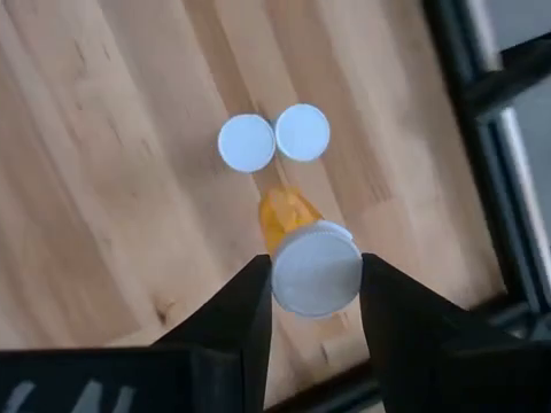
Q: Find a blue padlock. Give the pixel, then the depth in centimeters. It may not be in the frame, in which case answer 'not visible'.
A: not visible
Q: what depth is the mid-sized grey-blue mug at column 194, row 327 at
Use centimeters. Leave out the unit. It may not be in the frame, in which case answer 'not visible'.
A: not visible
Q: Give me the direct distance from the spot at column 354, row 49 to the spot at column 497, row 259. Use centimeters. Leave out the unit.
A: 18.4
